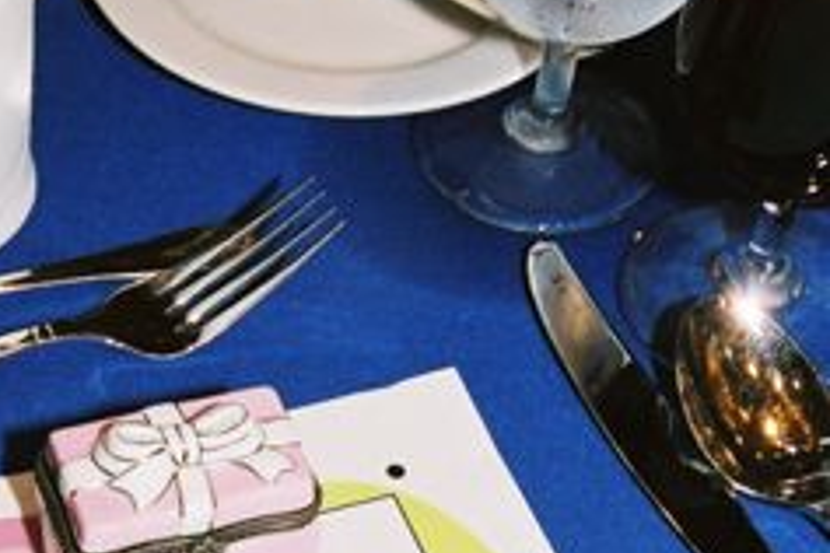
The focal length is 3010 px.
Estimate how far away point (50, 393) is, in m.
0.81
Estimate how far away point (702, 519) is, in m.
0.80
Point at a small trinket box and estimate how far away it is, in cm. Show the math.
Location: (176, 502)
Edges: (47, 537), (309, 467)
Apparent size = √((309 − 47)² + (537 − 467)²) = 271 px
True size ≈ 6.7 cm
Depth = focal length × true size / apparent size = 3010 × 6.7 / 271 = 74.4 cm
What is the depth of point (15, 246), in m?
0.84
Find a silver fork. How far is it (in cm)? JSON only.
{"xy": [117, 323], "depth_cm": 81.9}
